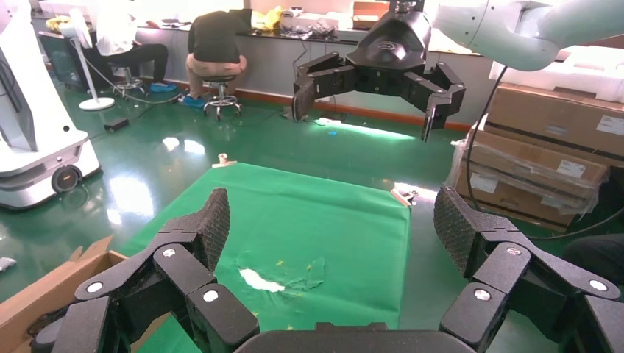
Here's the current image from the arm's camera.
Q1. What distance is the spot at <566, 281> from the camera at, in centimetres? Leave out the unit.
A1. 9.2

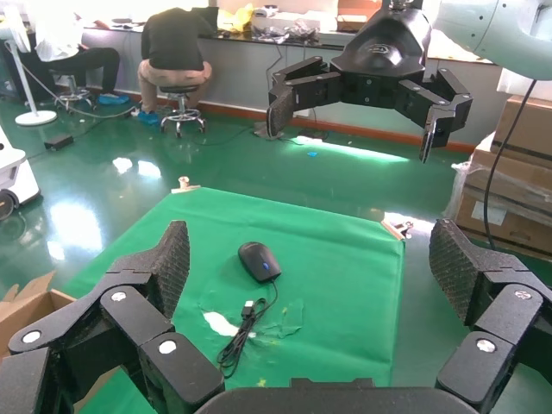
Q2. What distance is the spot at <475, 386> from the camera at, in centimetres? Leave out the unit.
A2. 7.4

